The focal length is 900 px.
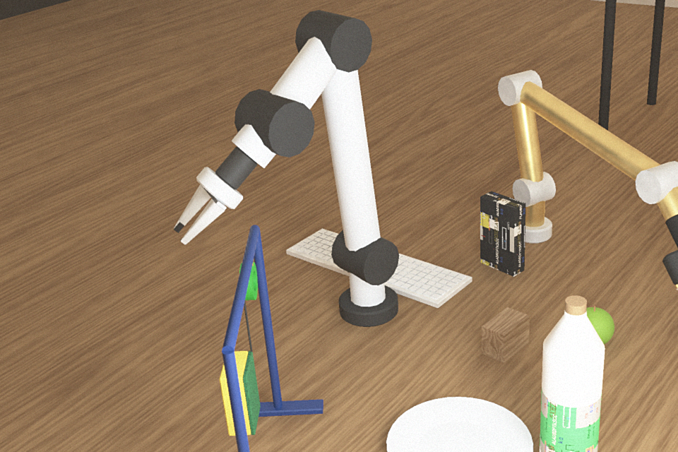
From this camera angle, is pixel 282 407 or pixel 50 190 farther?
pixel 50 190

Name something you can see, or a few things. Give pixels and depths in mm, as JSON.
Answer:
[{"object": "block", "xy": [505, 334], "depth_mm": 1666}, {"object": "bottle", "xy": [571, 383], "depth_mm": 1304}]

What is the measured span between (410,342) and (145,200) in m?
1.020

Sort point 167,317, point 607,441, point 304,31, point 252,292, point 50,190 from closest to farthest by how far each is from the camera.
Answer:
1. point 252,292
2. point 607,441
3. point 304,31
4. point 167,317
5. point 50,190

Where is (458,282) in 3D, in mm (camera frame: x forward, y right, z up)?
(1931, 255, -120)

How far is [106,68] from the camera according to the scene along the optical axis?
3.677m

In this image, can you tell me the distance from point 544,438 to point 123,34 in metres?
3.288

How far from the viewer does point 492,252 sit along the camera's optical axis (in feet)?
6.527

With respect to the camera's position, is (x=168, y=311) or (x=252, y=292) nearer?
(x=252, y=292)

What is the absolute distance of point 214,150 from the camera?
2768 mm

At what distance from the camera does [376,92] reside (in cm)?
315.1

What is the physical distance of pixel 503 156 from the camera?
2.562m

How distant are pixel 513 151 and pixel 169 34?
2084 millimetres

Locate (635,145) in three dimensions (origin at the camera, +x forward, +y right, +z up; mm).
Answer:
(2563, 844, 230)

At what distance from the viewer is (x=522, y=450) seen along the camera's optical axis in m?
1.454

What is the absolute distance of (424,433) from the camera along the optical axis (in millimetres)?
1522

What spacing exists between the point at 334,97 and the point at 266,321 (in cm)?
42.0

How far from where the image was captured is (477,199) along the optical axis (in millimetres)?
2324
